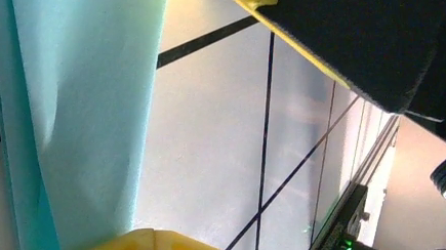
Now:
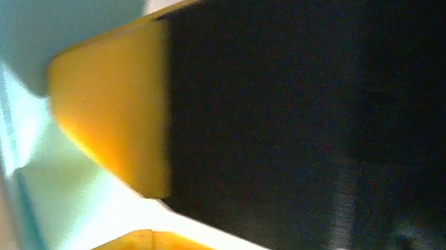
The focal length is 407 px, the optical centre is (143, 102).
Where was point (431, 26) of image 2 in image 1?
out of view
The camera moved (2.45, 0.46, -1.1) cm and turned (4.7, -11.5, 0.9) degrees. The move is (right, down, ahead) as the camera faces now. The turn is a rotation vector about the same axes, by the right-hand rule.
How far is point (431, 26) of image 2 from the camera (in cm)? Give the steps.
Same point in image 1: out of view, so can't triangulate
Estimated depth: about 6.6 cm
